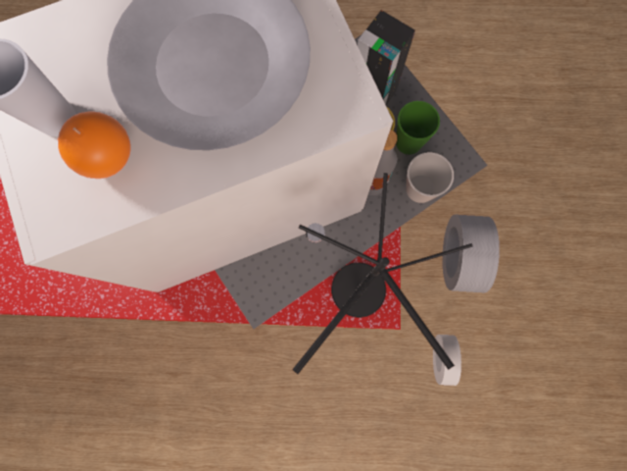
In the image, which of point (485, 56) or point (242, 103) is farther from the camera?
point (485, 56)

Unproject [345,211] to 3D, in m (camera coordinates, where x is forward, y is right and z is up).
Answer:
(0.908, 0.063, 0.047)

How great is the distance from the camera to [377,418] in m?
1.521

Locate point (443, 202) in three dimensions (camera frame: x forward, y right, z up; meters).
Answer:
(1.662, 0.470, 0.119)

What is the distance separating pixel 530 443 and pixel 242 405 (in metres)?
0.953

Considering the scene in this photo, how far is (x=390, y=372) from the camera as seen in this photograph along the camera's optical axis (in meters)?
1.549

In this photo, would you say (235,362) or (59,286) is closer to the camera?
(59,286)

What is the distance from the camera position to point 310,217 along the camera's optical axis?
0.840 meters

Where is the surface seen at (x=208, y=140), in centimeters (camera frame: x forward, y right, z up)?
(53.6, -12.3, 11.1)

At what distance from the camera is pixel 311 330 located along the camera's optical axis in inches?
62.27

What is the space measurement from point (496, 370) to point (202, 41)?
4.625 feet

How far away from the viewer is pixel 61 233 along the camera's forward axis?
1.764 feet

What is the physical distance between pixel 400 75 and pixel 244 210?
0.495 m

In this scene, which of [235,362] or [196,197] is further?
[235,362]

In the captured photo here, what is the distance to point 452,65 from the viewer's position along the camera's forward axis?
1768 mm

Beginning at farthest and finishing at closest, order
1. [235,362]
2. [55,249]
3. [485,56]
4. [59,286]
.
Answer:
[485,56] > [235,362] > [59,286] > [55,249]

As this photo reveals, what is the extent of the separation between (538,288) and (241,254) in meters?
1.159

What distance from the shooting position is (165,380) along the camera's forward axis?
1558mm

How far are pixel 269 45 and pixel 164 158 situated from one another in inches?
7.59

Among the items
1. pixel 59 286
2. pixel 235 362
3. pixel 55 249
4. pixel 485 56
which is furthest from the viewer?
pixel 485 56

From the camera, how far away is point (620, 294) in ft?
5.199

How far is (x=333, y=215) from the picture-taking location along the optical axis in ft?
2.953

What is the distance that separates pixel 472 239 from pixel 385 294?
0.325m
